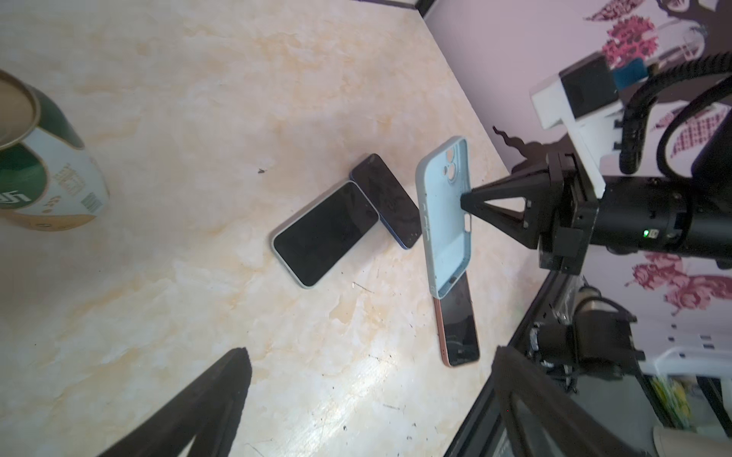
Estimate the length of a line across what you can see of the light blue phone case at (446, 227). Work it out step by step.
True size: about 14.5 cm
Edge pixels: (440, 146), (451, 287)
Size in pixels = sqrt((451 - 440)^2 + (287 - 146)^2) = 141 px
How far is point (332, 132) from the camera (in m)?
0.402
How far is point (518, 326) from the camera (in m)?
0.487
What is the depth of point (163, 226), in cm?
25.4
